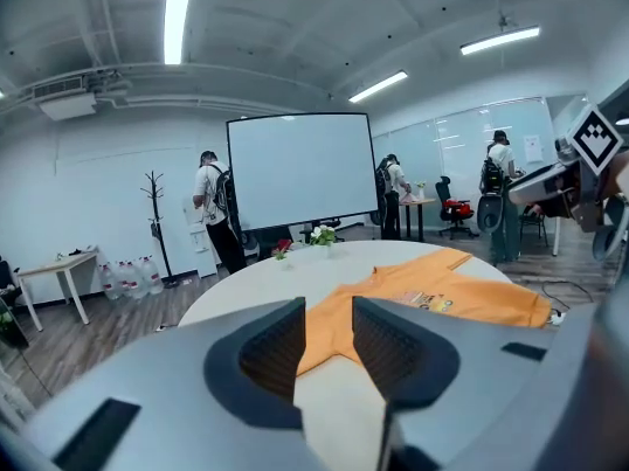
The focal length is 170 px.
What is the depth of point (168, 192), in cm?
221.1
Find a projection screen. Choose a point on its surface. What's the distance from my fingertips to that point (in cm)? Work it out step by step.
Where the fingertips would meet: at (337, 291), depth ≈ 11.0 cm
Projection screen: at (299, 166), depth ≈ 134.8 cm
Forward = object depth - fingertip depth = 134.8 - 11.0 = 123.8 cm
Right of the fingertips ≈ -20.9 cm
Down from the fingertips ≈ -40.6 cm
Total distance = √(forward² + right² + down²) = √(123.8² + (-20.9)² + (-40.6)²) = 132.0 cm
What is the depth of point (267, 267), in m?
0.774
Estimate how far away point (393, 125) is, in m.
3.742
